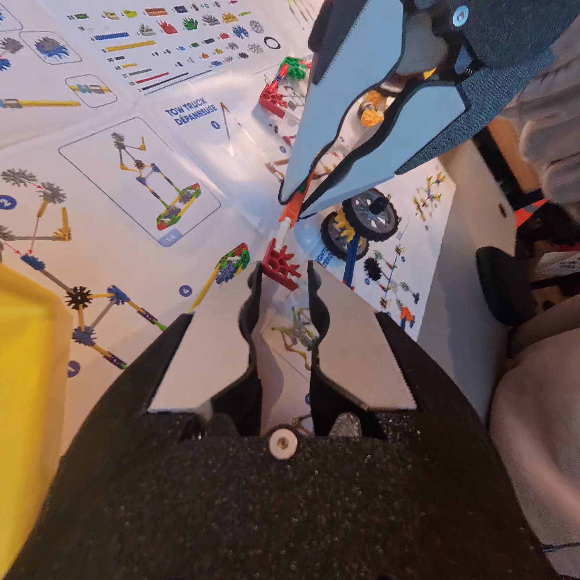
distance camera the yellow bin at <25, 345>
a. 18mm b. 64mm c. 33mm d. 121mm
b.
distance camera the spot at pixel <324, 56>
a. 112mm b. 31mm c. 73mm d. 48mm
a.
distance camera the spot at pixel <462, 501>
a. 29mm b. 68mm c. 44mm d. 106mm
c.
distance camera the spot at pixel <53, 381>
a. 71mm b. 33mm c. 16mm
a.
